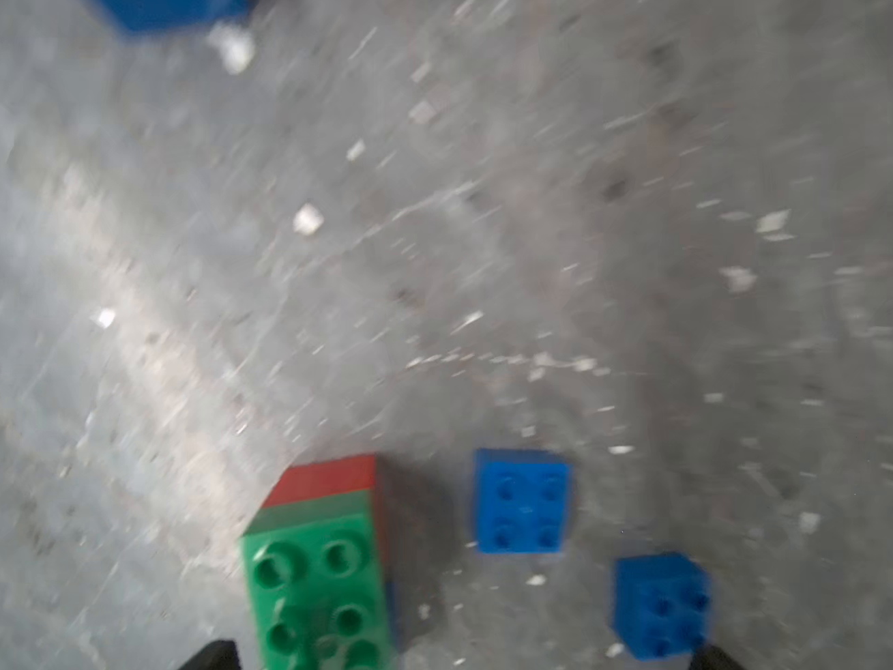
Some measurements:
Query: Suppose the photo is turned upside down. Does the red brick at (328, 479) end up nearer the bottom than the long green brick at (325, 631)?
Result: Yes
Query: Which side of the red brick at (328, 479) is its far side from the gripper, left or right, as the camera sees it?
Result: Left
